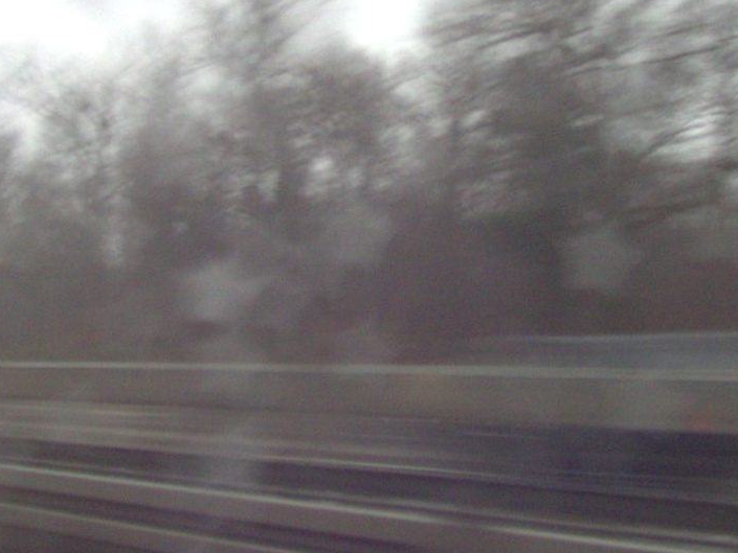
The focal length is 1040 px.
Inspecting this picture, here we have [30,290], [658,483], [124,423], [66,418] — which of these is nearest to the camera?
[658,483]

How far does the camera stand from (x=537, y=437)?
3649 mm

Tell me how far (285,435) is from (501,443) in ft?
3.57

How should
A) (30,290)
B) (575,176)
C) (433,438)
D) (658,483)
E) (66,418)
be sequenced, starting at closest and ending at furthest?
(658,483) → (433,438) → (66,418) → (575,176) → (30,290)

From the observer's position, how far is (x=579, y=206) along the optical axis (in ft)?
120

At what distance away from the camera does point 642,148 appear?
33.9 meters

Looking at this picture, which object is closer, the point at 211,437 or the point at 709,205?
the point at 211,437

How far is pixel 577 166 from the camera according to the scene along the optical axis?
118 ft

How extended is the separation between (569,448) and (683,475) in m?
0.38

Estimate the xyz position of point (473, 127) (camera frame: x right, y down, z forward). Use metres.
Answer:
(3.58, -5.06, 37.23)

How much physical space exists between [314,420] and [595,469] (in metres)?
1.21

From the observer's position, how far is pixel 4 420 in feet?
18.5

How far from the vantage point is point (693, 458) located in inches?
132

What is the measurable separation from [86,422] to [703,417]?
309cm

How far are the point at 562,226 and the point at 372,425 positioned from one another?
31679 millimetres

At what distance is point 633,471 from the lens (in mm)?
3548

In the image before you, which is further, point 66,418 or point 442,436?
point 66,418

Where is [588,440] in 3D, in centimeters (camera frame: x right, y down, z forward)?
(73, 54, 354)

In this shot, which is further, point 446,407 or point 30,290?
point 30,290

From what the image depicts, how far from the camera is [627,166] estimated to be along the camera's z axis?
111 ft

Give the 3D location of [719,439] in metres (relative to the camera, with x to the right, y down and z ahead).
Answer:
(1.08, 0.49, 3.31)

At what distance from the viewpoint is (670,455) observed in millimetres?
3413

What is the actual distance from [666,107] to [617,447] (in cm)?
2842
